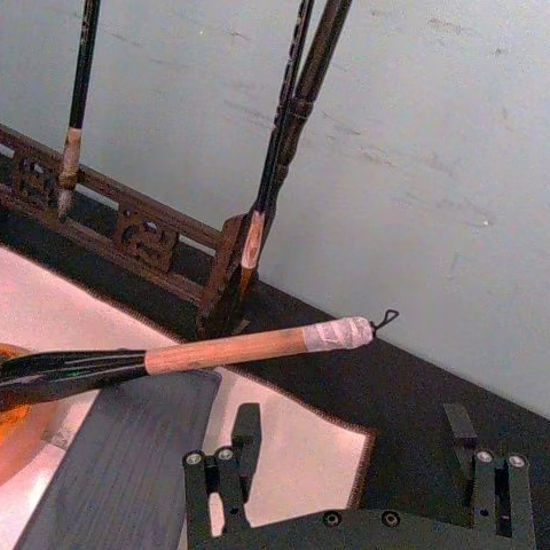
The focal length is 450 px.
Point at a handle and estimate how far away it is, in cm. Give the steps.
Position in the image: (347, 332)
Opposite edges: (146, 359), (371, 330)
Size in the image = √((371 − 146)² + (359 − 330)²) = 227 px
Real size ≈ 11.4 cm
Distance from the camera = focal length × real size ÷ size in the image = 450 × 11.4 ÷ 227 = 22.6 cm
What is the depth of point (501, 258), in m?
0.42
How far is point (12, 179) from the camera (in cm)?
33.8
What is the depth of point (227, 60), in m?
0.42
